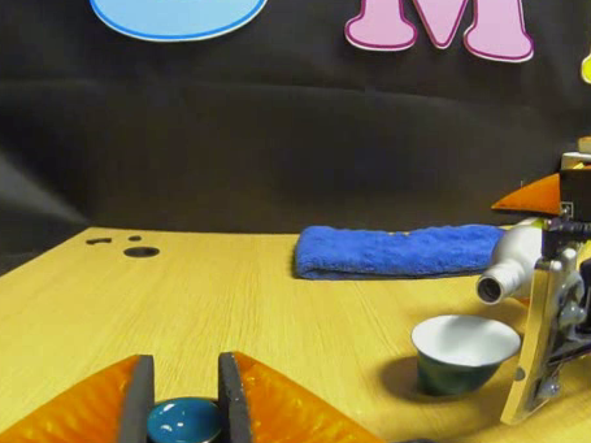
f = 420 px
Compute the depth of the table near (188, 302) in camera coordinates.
45.0 centimetres

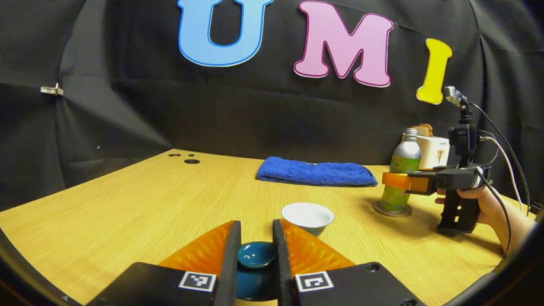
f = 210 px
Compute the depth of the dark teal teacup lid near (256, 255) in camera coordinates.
11.0 centimetres

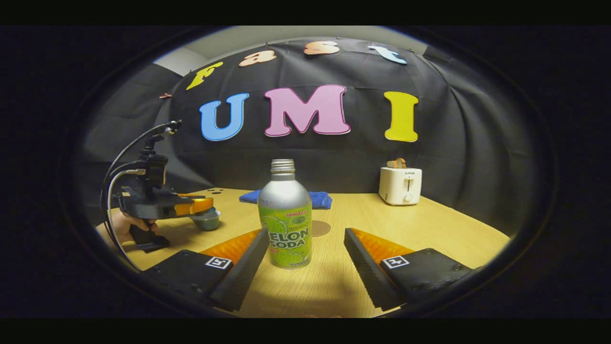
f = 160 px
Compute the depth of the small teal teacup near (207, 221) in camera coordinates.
27.6 centimetres

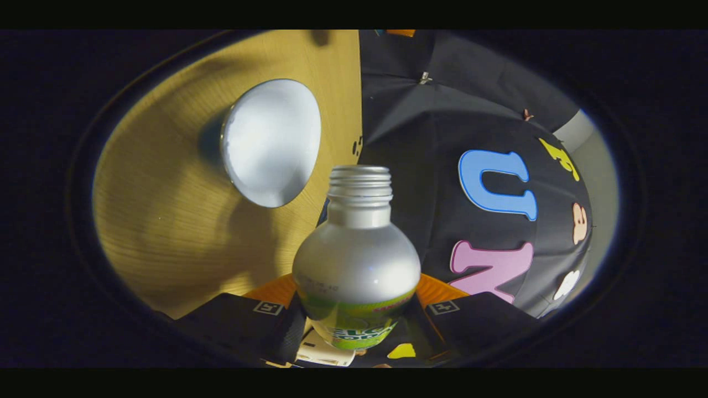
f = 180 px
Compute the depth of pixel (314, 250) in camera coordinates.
8.1 centimetres

